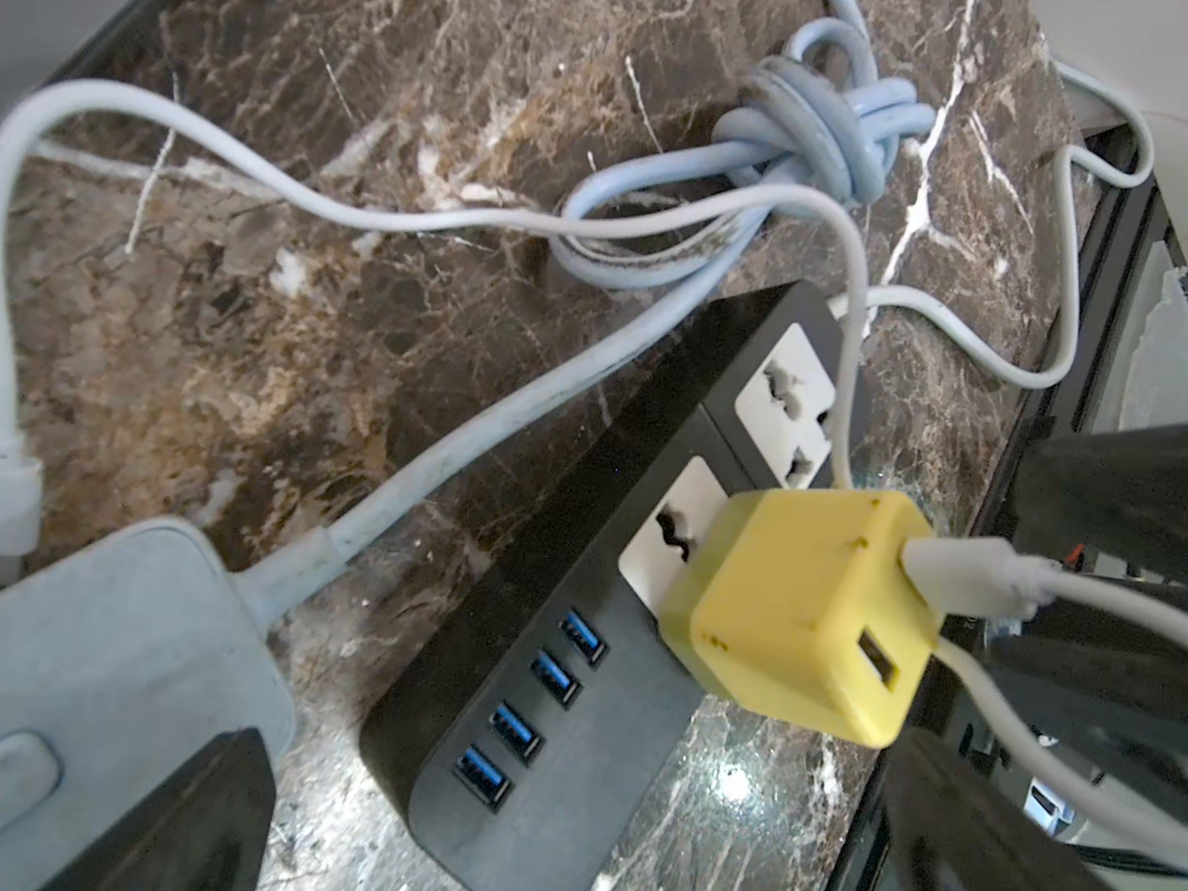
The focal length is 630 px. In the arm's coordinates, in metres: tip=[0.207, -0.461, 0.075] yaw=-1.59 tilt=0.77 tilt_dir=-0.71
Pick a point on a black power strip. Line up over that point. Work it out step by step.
Black power strip: pixel (519, 736)
Spot straight below the gripper: (484, 702)
Gap right in the picture ≈ 0.007 m
Gap up in the picture ≈ -0.008 m
Picture right, in the arm's axes = (cos(yaw), sin(yaw)) = (cos(-1.59), sin(-1.59)) = (-0.019, -1.000)
Picture up, in the arm's axes = (-sin(yaw), cos(yaw)) = (1.000, -0.019)
Move = gap right · picture right + gap up · picture up = 0.007 · (-0.019, -1.000) + (-0.008) · (1.000, -0.019) = (-0.008, -0.007) m
New position = tip + move = (0.207, -0.461) + (-0.008, -0.007) = (0.199, -0.468) m
Length of the move = √((-0.008)² + (-0.007)²) = 0.011 m
Already lined up (within 0.02 m)? 0.011 < 0.02, so yes
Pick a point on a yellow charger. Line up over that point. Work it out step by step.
Yellow charger: pixel (801, 627)
Spot straight below the gripper: (484, 702)
Gap right in the picture ≈ 0.043 m
Gap up in the picture ≈ 0.016 m
Picture right, in the arm's axes = (cos(yaw), sin(yaw)) = (cos(-1.59), sin(-1.59)) = (-0.019, -1.000)
Picture up, in the arm's axes = (-sin(yaw), cos(yaw)) = (1.000, -0.019)
Move = gap right · picture right + gap up · picture up = 0.043 · (-0.019, -1.000) + 0.016 · (1.000, -0.019) = (0.015, -0.043) m
New position = tip + move = (0.207, -0.461) + (0.015, -0.043) = (0.222, -0.504) m
Length of the move = √(0.015² + (-0.043)²) = 0.046 m
Already lined up (within 0.02 m)? 0.046 ≥ 0.02, so no
